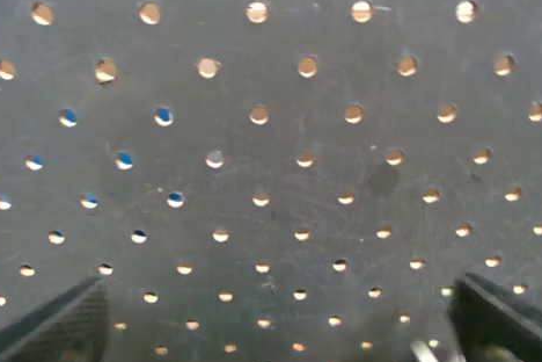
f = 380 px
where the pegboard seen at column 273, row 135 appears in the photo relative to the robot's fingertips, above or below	above
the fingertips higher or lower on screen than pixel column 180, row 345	higher
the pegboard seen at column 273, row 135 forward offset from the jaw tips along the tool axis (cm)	3
